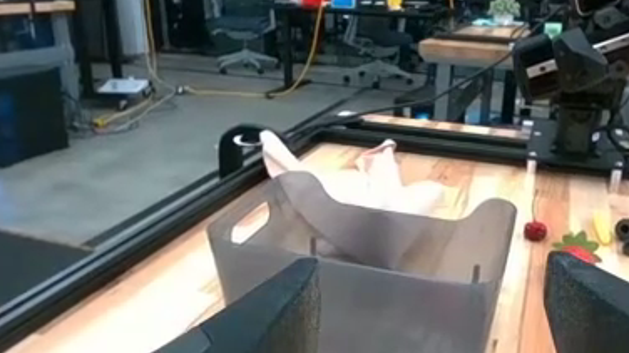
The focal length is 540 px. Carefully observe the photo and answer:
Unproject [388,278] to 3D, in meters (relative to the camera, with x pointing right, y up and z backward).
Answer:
(0.044, -0.059, -0.310)

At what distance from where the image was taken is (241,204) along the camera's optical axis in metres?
0.411

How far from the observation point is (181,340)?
72 millimetres

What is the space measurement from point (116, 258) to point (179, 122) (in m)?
3.625

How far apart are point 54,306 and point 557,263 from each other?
40.8 centimetres

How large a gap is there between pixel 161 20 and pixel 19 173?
2846mm

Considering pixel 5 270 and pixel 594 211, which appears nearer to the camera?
pixel 594 211

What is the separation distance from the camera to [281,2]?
4.396 metres

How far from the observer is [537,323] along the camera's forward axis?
389 millimetres

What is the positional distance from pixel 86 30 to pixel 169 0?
1.475m

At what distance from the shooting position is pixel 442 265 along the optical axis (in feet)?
1.459

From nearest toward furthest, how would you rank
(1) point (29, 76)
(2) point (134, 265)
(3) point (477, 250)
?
(3) point (477, 250) → (2) point (134, 265) → (1) point (29, 76)

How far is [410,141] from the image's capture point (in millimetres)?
779

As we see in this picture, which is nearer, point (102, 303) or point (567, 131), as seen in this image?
point (102, 303)

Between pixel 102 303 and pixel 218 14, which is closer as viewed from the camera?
pixel 102 303

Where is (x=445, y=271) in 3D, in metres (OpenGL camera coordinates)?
(0.111, -0.080, -0.445)

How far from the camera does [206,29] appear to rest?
17.885 ft

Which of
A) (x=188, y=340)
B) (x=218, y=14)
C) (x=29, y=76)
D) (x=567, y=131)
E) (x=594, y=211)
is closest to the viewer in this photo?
(x=188, y=340)

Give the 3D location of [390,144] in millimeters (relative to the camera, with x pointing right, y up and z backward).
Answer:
(102, 42, -712)

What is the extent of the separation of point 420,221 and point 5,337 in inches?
12.09

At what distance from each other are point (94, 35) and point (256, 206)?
441.2cm

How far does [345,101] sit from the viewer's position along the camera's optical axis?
14.033 feet

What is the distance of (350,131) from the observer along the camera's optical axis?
0.819 m
